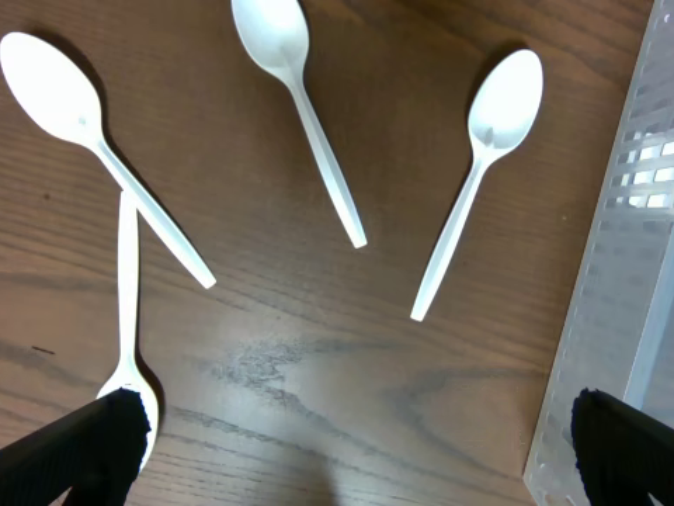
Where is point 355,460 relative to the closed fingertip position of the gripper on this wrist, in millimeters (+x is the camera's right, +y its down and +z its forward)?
(9, 98, 194)

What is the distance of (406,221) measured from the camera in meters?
0.275

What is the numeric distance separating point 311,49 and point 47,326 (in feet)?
0.738

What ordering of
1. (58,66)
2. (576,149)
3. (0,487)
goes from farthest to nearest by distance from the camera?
(576,149)
(58,66)
(0,487)

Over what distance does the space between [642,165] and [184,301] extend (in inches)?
10.61

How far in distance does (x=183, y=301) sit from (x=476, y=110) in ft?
0.681

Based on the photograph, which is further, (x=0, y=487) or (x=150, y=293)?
(x=150, y=293)

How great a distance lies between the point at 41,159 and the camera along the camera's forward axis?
10.46 inches

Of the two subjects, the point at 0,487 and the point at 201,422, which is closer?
the point at 0,487

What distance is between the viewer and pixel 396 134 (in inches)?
10.64

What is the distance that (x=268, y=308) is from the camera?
0.912 feet

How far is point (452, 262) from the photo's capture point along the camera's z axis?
27.9 cm

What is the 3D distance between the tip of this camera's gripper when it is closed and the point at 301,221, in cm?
18.8

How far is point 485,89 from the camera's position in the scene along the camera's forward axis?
262 mm

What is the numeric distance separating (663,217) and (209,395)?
0.265m

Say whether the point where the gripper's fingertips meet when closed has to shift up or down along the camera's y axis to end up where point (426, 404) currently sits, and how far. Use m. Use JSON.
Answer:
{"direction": "down", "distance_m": 0.062}

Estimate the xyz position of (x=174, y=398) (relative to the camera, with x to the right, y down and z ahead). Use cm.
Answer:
(-9.9, 8.9, 28.2)

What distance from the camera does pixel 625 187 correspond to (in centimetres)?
25.0

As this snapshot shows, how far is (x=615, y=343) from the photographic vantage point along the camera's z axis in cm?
22.5

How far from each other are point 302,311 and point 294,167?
0.086m

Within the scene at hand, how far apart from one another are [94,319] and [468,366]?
0.229 m

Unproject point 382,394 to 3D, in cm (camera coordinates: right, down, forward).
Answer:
(2.9, 8.9, 28.5)

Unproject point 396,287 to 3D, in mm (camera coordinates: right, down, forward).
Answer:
(37, 21, 279)

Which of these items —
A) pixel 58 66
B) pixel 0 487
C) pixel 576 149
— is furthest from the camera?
pixel 576 149

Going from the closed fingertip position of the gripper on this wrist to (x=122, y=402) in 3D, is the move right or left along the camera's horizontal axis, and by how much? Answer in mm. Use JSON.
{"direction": "left", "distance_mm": 45}

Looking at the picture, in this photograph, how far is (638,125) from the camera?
251 mm

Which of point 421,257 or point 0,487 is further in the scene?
point 421,257
